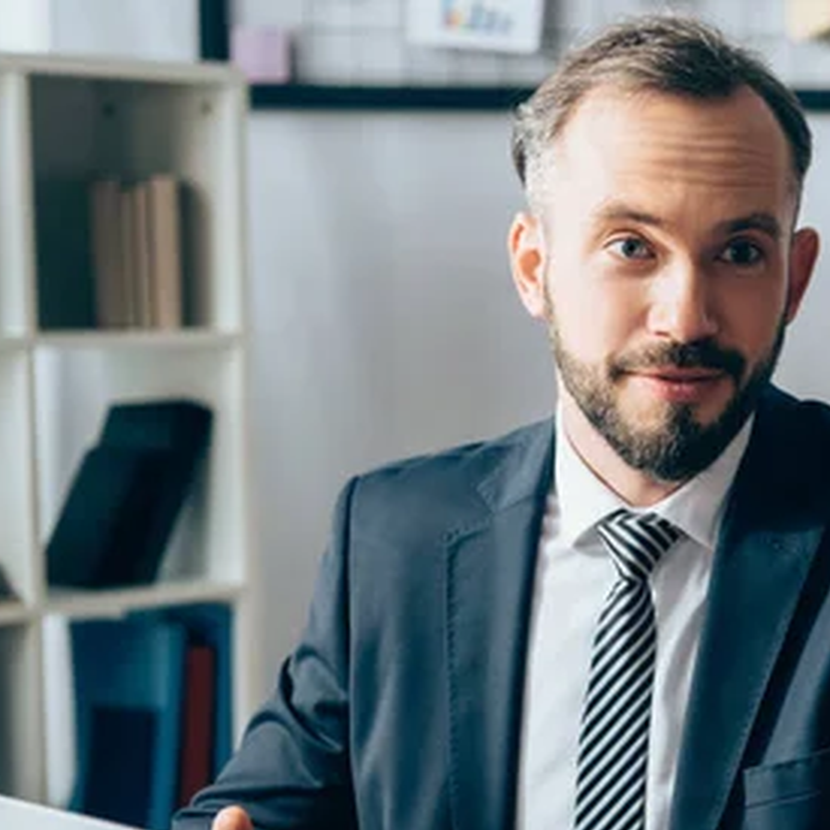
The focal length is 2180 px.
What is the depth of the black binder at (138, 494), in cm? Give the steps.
Opposite edges: (167, 399), (89, 590)
Actual size ≈ 30.6 cm
Apparent size = √((167 - 89)² + (590 - 399)²) = 206 px
Depth = focal length × actual size / apparent size = 2180 × 30.6 / 206 = 323.8 cm
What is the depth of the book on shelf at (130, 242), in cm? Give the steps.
Opposite edges: (138, 180), (142, 329)
Actual size ≈ 21.8 cm
Apparent size = √((142 - 138)² + (329 - 180)²) = 149 px
Depth = focal length × actual size / apparent size = 2180 × 21.8 / 149 = 319.0 cm
